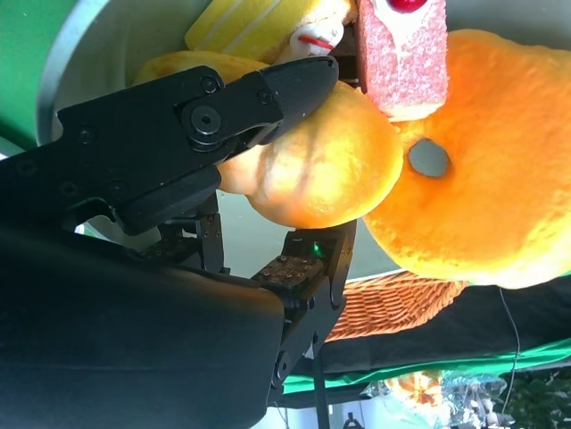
1. What is the direct line distance between the surface at (384,126) and the surface at (549,273)? In cm, please.
The vector from the surface at (384,126) to the surface at (549,273) has a length of 7.9 cm.
2. Is it the surface at (543,186) or the surface at (470,161) that's farther from the camera?
In terms of distance to the camera, between the surface at (543,186) and the surface at (470,161) the larger belongs to the surface at (470,161).
3. Compute the norm of the vector from the surface at (127,205) to the surface at (543,186). In cm, please.
The Euclidean distance from the surface at (127,205) to the surface at (543,186) measures 12.4 cm.
4. Checking: how far is the surface at (470,161) from the surface at (496,53)? In cm, please.
The estimated distance from the surface at (496,53) to the surface at (470,161) is 3.9 cm.
5. Where along the depth axis is the surface at (127,205), counting from the camera? In cm, please.
The z-distance from the camera to the surface at (127,205) is 7.0 cm.
6. If I'm looking through this camera, how far away is the surface at (384,126)? In cm, please.
Along the camera's viewing axis, the surface at (384,126) is 11.6 cm out.
